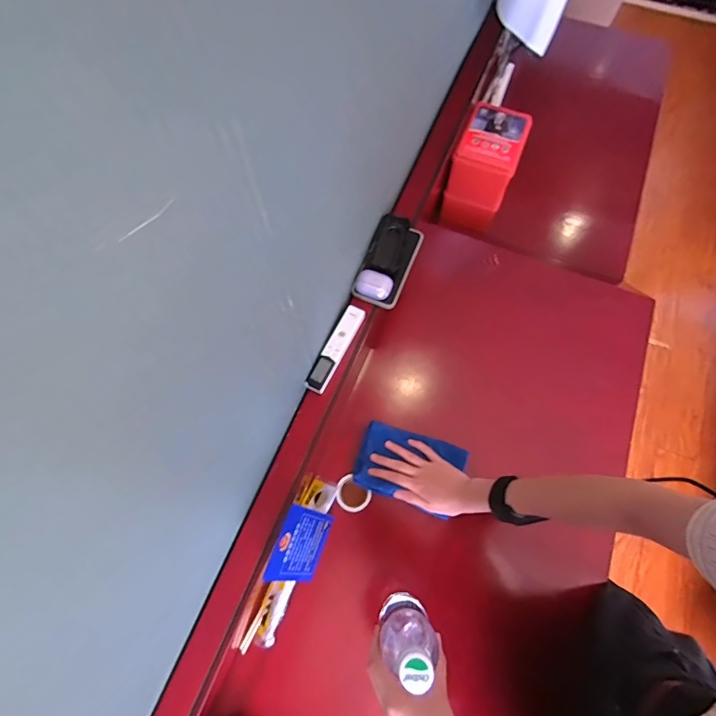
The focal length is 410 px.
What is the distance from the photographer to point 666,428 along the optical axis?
1446 mm

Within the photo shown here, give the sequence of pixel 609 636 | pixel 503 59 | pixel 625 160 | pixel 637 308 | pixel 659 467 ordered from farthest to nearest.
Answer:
pixel 659 467 → pixel 625 160 → pixel 503 59 → pixel 637 308 → pixel 609 636

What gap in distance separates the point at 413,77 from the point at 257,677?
1.418 m

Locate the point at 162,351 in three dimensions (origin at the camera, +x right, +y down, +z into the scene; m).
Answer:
(-0.316, -0.010, 0.659)

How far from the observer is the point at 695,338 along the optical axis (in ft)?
5.068

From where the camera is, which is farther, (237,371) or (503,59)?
(503,59)

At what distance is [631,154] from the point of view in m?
1.199

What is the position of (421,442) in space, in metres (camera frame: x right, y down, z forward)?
(0.110, 0.147, 0.707)

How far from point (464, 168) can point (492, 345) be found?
0.400m

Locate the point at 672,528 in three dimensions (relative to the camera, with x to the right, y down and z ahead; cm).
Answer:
(30.2, 16.4, 39.0)

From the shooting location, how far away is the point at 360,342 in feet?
2.248

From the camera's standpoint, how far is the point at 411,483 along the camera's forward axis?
67.1 cm

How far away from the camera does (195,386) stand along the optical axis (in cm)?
66.3

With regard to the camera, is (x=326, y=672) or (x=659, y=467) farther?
(x=659, y=467)

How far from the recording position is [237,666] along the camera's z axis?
64.6 centimetres

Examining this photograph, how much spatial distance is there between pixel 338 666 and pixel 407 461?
1.301ft

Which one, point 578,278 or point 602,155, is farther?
point 602,155

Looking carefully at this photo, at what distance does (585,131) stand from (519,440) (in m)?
1.095

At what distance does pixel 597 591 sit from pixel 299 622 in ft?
1.672

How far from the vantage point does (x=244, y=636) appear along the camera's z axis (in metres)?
0.612

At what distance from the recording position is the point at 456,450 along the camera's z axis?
69.9 cm

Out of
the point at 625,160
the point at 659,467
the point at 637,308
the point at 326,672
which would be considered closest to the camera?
the point at 326,672

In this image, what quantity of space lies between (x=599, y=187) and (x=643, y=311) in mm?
753
